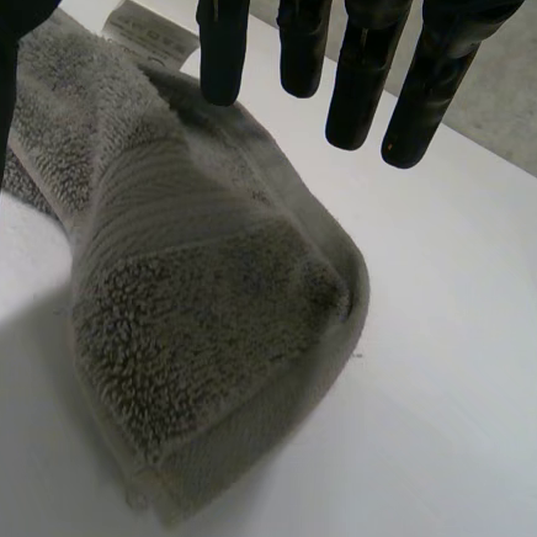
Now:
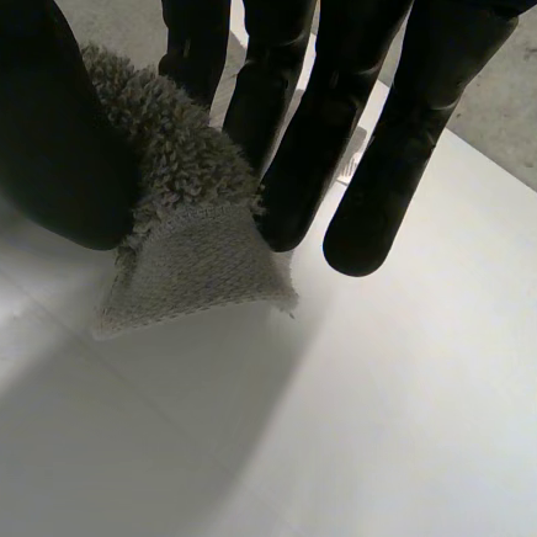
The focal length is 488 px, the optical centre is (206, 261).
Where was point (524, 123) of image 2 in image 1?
[470, 89]
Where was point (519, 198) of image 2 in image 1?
[474, 155]
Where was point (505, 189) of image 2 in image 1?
[462, 148]
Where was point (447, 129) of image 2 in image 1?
hidden
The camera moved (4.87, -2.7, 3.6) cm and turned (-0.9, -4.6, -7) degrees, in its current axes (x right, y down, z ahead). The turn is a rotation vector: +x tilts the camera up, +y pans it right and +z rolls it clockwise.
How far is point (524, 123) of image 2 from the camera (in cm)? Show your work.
Match in image 1: (470, 89)
Lens distortion: small
With the camera's turn undone = (470, 89) rotated by (0.9, 4.6, 7) degrees = (546, 109)
Shift in x = 546 - 524 = 22 px
Pixels from centre = 546 - 206 = 340 px
Depth = (focal length * move right - pixels from centre * move ahead) / shift = (488 * 4.87 - 340 * 3.6) / 22 = (2376.56 - 1224) / 22 = 1152.56 / 22 = 52.4 cm
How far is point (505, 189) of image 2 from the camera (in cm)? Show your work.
Match in image 1: (462, 148)
Lens distortion: small
With the camera's turn undone = (462, 148) rotated by (0.9, 4.6, 7) degrees = (528, 170)
Shift in x = 528 - 505 = 23 px
Pixels from centre = 528 - 206 = 322 px
Depth = (focal length * move right - pixels from centre * move ahead) / shift = (488 * 4.87 - 322 * 3.6) / 23 = (2376.56 - 1159.2) / 23 = 1217.36 / 23 = 52.9 cm
